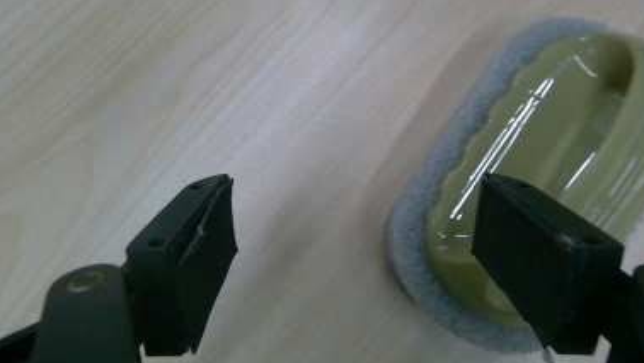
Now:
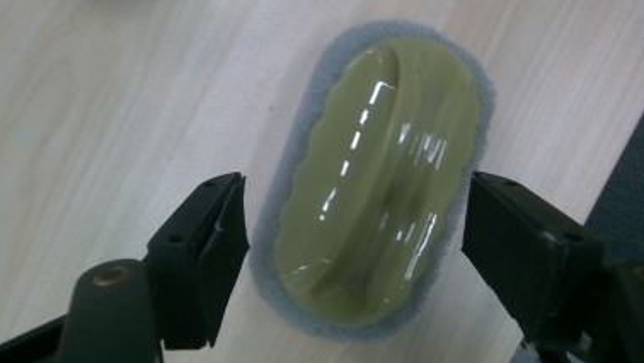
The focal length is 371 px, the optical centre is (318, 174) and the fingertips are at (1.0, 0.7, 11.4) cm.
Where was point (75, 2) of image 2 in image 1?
out of view
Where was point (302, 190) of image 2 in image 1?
[478, 158]
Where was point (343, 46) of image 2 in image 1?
[538, 33]
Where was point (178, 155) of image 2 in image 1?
[327, 107]
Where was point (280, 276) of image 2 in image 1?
[428, 247]
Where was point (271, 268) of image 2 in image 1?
[419, 237]
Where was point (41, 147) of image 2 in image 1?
[197, 63]
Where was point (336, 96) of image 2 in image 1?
[526, 77]
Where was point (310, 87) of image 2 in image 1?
[497, 65]
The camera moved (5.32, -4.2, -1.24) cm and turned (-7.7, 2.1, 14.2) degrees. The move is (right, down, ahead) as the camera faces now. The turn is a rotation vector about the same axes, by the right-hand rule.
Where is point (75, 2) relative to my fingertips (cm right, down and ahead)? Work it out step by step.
Match in image 1: out of view, so can't triangulate
Depth by eye ≈ 16.4 cm
Right of the camera ≈ -10.9 cm
Down from the camera ≈ -7.7 cm
From the fingertips = (right, down, depth) - fingertips = (-10.9, -7.7, 16.4) - (1.0, 0.7, 11.4) = (-11.9, -8.4, 5.0) cm
If I closed now, would that point be between the fingertips? no
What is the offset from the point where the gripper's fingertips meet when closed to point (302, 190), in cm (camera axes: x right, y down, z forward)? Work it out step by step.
Match in image 1: (478, 158)
Lens distortion: small
Corrected for the turn = (478, 158) rotated by (7.7, -2.1, -14.2) degrees = (451, 71)
Shift in x = 451 - 302 = 149 px
Pixels from centre = 451 - 318 = 133 px
Depth = (focal length · move right - pixels from centre · move ahead) / shift = (371 · 5.32 - 133 · (-1.24)) / 149 = (1973.72 - (-164.92)) / 149 = 2138.64 / 149 = 14.4 cm
Right of the camera = (x - centre x) · depth / focal length = (302 - 318) · 14.4 / 371 = -0.6 cm
Down from the camera = (y - centre y) · depth / focal length = (190 - 174) · 14.4 / 371 = 0.6 cm
From the fingertips = (right, down, depth) - fingertips = (-0.6, 0.6, 14.4) - (1.0, 0.7, 11.4) = (-1.6, -0.1, 3.0) cm
If I closed now, would that point be between the fingertips? no
